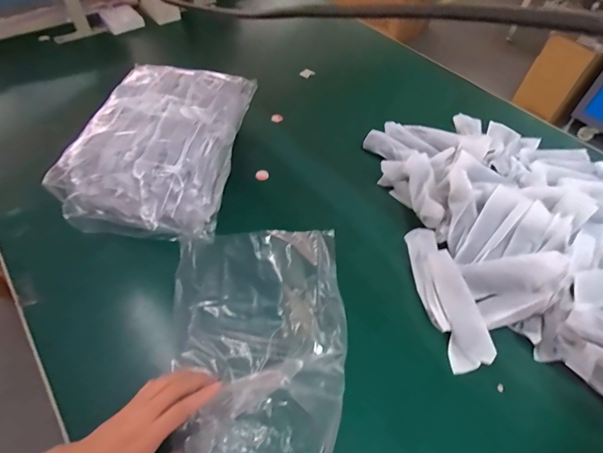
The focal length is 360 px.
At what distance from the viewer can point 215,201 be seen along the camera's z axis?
0.583 metres

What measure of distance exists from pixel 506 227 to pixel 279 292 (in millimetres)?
356

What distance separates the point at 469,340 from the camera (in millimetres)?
458

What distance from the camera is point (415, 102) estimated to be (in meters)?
0.834

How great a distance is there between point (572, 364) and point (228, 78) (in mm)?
680

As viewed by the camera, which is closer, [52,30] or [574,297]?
[574,297]

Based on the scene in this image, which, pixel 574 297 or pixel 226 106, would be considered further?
pixel 226 106

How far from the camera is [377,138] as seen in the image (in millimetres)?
689

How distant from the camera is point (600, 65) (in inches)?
68.04

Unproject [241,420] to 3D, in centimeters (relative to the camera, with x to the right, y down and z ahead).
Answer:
(-7.0, 22.6, 41.8)

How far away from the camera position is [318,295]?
48.4 cm

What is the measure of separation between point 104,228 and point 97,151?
0.397ft

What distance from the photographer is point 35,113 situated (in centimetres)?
81.5

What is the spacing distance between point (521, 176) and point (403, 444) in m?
0.514

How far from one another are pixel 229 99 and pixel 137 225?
0.264 meters

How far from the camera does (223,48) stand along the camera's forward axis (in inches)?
45.78

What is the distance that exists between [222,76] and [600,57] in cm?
198.0

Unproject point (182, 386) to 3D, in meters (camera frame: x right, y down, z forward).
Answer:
(-0.134, 0.180, 0.404)

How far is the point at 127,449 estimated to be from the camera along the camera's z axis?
359 mm

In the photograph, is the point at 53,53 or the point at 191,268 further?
the point at 53,53

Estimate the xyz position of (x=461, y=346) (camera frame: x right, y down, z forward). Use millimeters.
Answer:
(207, 154, 462)

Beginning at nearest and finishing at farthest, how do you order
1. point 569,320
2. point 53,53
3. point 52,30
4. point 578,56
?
point 569,320
point 53,53
point 52,30
point 578,56

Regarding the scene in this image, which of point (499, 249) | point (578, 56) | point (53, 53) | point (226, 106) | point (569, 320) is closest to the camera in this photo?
point (569, 320)
